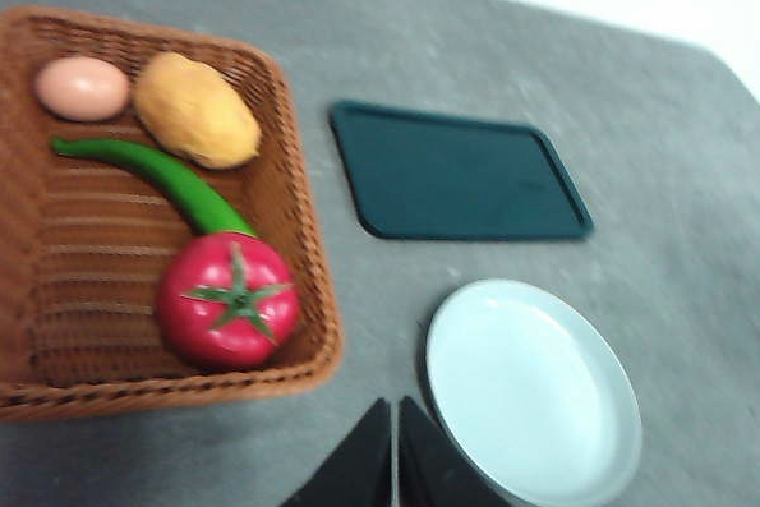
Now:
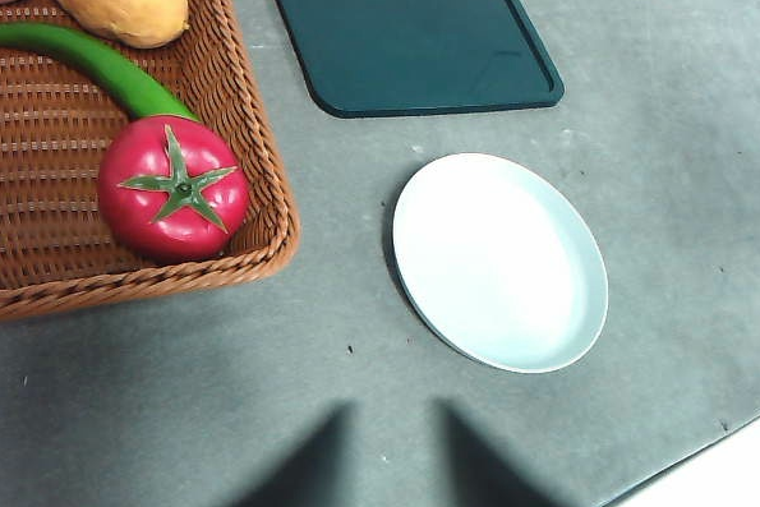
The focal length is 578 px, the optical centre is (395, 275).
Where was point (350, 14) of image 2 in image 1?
[397, 148]
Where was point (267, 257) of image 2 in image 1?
[310, 371]
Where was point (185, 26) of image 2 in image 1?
[255, 153]
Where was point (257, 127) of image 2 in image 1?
[312, 247]
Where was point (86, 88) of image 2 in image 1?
[156, 200]
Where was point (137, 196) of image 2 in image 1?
[197, 305]
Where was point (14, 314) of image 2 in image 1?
[62, 414]
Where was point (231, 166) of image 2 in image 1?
[287, 283]
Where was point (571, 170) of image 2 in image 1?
[601, 303]
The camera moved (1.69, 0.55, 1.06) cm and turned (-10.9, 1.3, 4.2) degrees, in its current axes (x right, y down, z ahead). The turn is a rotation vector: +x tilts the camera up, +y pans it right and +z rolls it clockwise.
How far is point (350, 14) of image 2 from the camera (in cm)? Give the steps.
Match in image 1: (397, 148)
Lens distortion: small
Without the rotation = (397, 148) rotated by (10.9, -1.3, -4.2) degrees = (369, 27)
Disparity in x = 369 − 350 = 19 px
Pixels from centre = 369 − 395 = -26 px
Depth = (focal length × move right − pixels from centre × move ahead) ÷ disparity = (578 × 1.69 − (-26) × 1.06) ÷ 19 = (976.82 − (-27.56)) ÷ 19 = 1004.38 ÷ 19 = 52.9 cm
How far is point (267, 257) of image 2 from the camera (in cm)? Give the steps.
Match in image 1: (310, 371)
Lens distortion: small
Without the rotation = (310, 371) rotated by (10.9, -1.3, -4.2) degrees = (301, 267)
Disparity in x = 301 − 267 = 34 px
Pixels from centre = 301 − 395 = -94 px
Depth = (focal length × move right − pixels from centre × move ahead) ÷ disparity = (578 × 1.69 − (-94) × 1.06) ÷ 34 = (976.82 − (-99.64)) ÷ 34 = 1076.46 ÷ 34 = 31.7 cm
